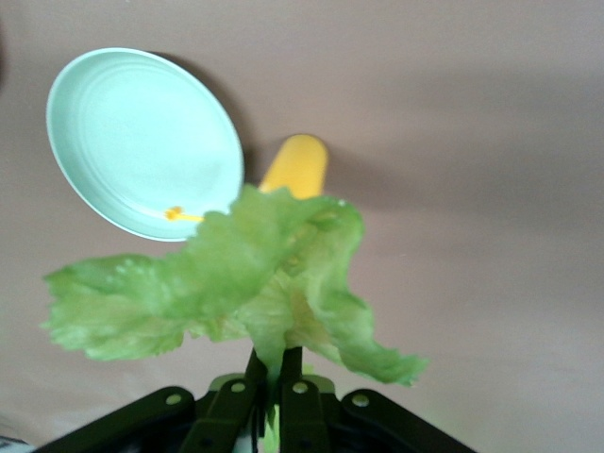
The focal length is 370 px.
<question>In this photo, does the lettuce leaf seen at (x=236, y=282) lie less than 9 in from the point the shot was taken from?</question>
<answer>Yes</answer>
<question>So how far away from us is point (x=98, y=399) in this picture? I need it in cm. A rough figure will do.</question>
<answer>66</answer>
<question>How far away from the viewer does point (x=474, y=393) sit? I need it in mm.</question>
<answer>517</answer>
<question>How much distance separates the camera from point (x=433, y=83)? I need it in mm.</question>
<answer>314</answer>
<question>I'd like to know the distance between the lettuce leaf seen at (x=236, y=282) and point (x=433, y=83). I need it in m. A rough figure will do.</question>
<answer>0.27</answer>
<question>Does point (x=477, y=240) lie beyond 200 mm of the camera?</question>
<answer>Yes</answer>
